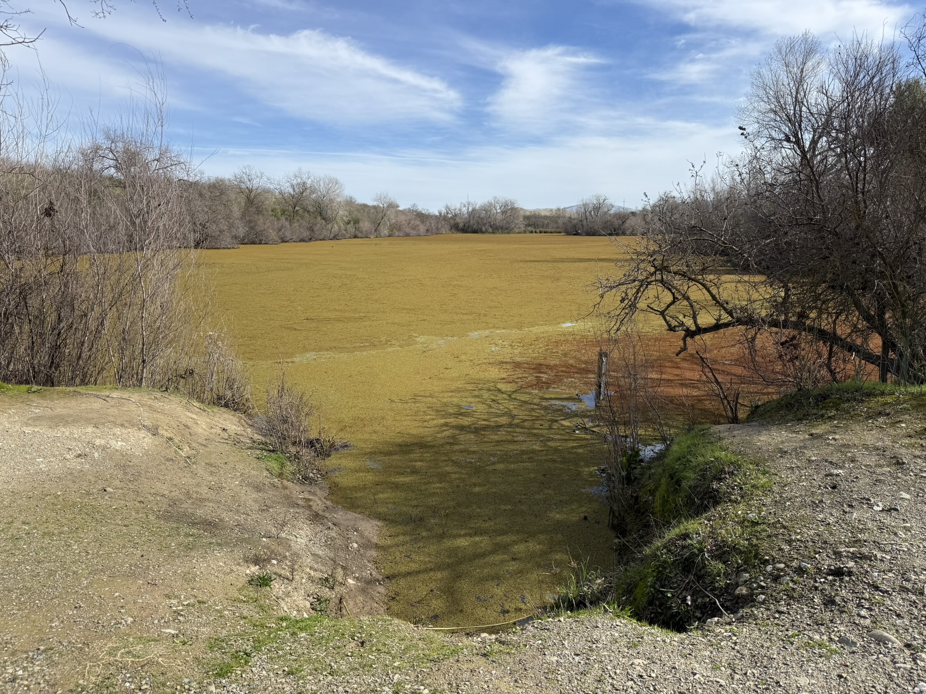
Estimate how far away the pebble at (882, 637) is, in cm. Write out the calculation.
Edges: (868, 631), (899, 645)
Actual span ~ 14.5 cm
Span in pixels = sqrt((899 - 868)**2 + (645 - 631)**2) = 34 px
Focal length ~ 650 px
Distance from the camera = focal length * actual span / span in pixels = 650 * 14.5 / 34 = 277.2 cm
